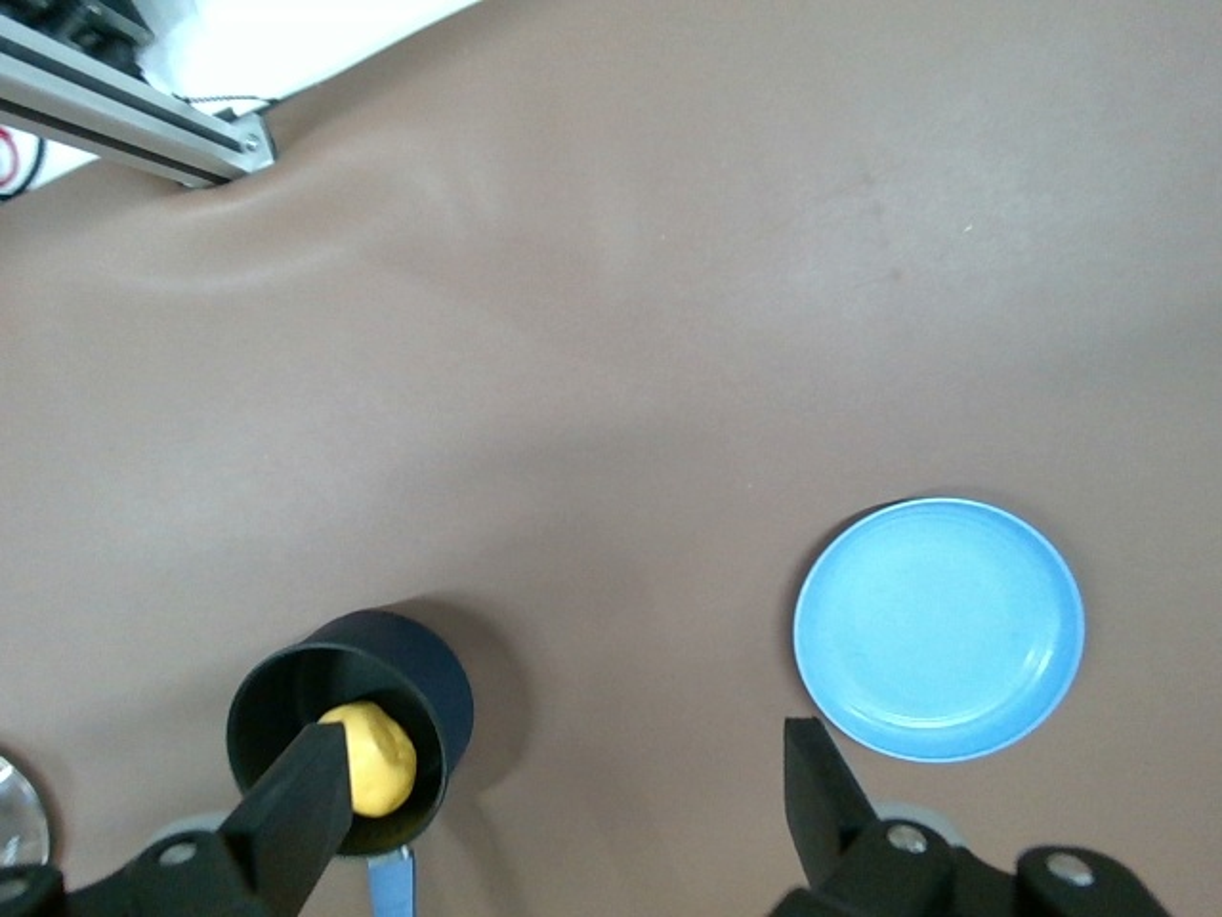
Depth of the blue plate seen at (940,625) from the viewer?
The camera is 53.4 centimeters from the blue plate seen at (940,625).
With the gripper opened to 10 centimeters, will the blue plate seen at (940,625) fit between the fingers? True or false?
False.
